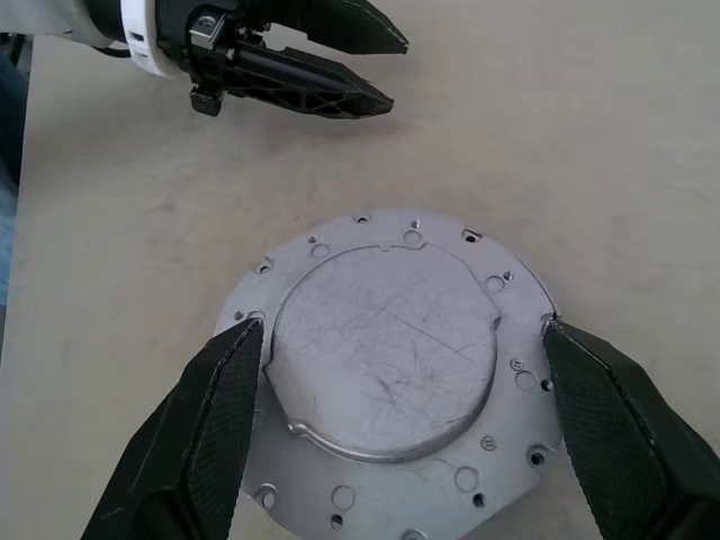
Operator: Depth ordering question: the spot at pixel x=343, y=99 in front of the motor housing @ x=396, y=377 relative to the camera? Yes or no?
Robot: No
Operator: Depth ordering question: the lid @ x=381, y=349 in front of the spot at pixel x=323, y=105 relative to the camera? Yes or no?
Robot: Yes
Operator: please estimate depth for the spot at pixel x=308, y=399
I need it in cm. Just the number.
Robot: 9.9
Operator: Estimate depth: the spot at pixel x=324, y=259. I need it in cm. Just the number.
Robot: 12.1
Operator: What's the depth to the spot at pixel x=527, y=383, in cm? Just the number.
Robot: 9.8
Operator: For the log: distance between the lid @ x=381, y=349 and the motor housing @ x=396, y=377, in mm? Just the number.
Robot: 8
